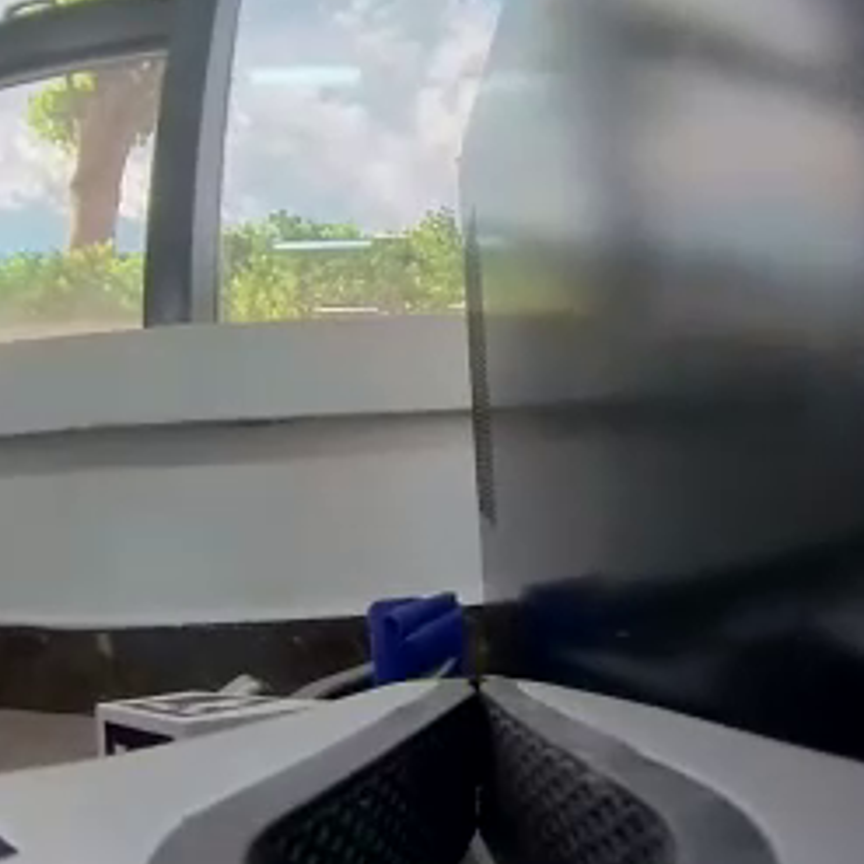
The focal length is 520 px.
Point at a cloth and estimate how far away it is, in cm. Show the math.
Position in the image: (414, 631)
Edge pixels: (370, 643), (468, 634)
Span in pixels = sqrt((468 - 370)^2 + (643 - 634)^2) = 98 px
Physical span: about 5.9 cm
Distance = focal length * physical span / span in pixels = 520 * 5.9 / 98 = 31.3 cm
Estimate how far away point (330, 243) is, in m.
0.831
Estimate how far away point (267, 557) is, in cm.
48.7
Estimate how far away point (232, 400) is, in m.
0.460
